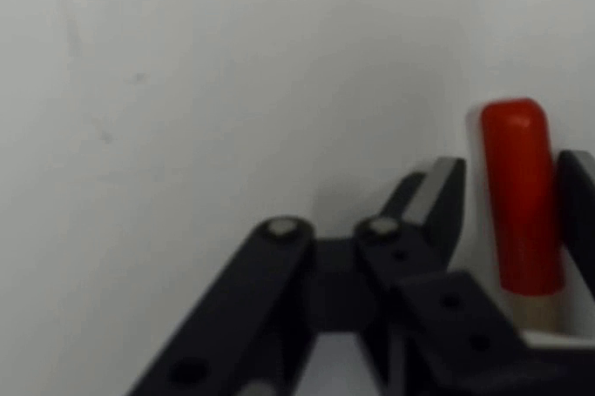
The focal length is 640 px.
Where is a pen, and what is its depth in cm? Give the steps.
Position in the image: (525, 211)
Endpoints: (489, 221), (558, 212)
Span in the image = √((558 - 489)² + (221 - 212)²) = 70 px
True span ≈ 1.7 cm
Distance from the camera = focal length · true span / span in the image = 640 · 1.7 / 70 = 15.5 cm
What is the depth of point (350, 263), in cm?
12.1
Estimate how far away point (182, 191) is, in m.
0.156
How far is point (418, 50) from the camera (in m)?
0.161
